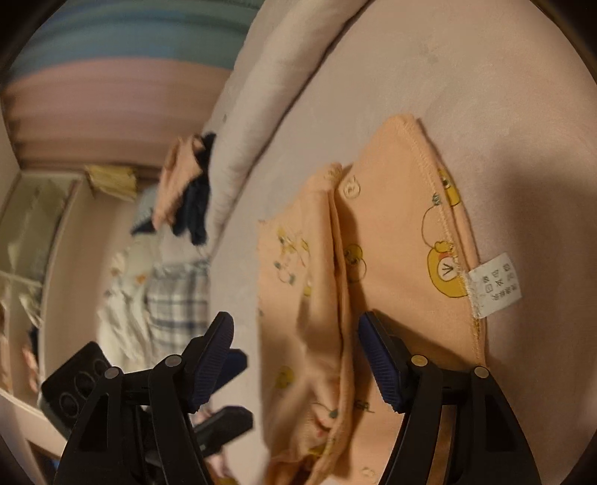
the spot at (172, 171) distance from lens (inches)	21.1
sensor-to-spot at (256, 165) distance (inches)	17.4
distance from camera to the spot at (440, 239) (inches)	3.8
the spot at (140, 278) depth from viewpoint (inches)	36.2
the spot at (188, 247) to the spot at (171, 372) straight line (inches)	30.6
